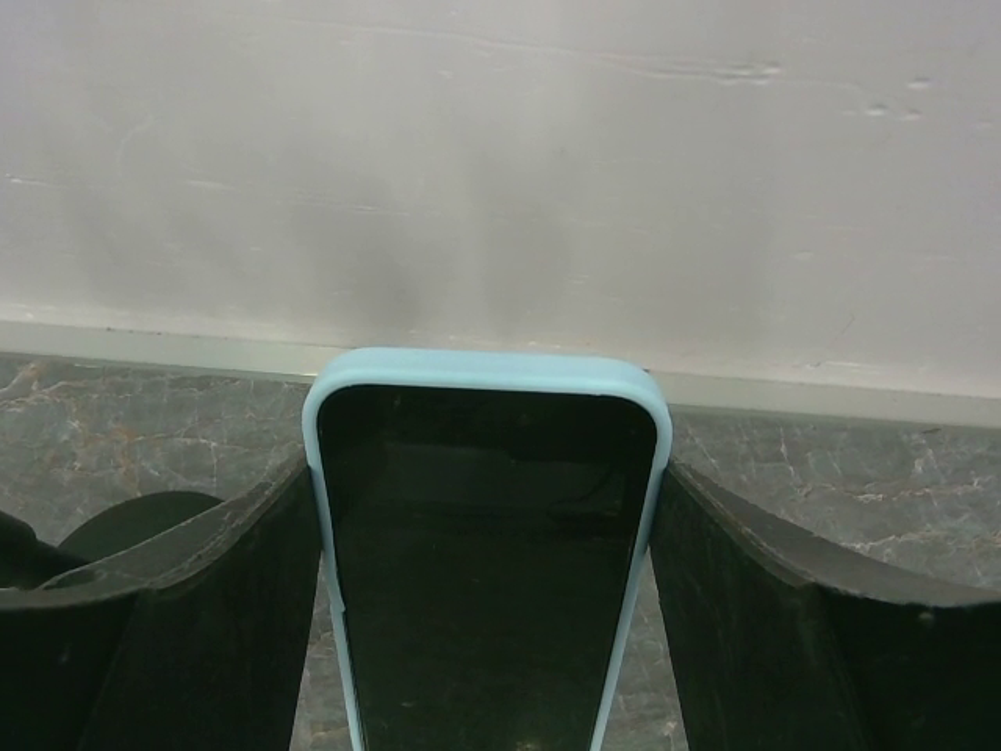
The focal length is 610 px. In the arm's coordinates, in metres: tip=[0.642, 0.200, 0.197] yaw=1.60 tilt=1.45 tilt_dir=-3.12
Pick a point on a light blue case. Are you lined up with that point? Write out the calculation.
Light blue case: at (488, 370)
Spot straight below the gripper: (489, 462)
Gap right in the picture ≈ -0.003 m
Gap up in the picture ≈ 0.003 m
Picture right, in the arm's axes = (cos(yaw), sin(yaw)) = (cos(1.60), sin(1.60)) = (-0.029, 1.000)
Picture up, in the arm's axes = (-sin(yaw), cos(yaw)) = (-1.000, -0.029)
Move = gap right × picture right + gap up × picture up = -0.003 × (-0.029, 1.000) + 0.003 × (-1.000, -0.029) = (-0.003, -0.003) m
New position = tip + move = (0.642, 0.200) + (-0.003, -0.003) = (0.639, 0.197) m
Length of the move = √((-0.003)² + (-0.003)²) = 0.004 m
Lined up (within 0.02 m)? 0.004 < 0.02, so yes
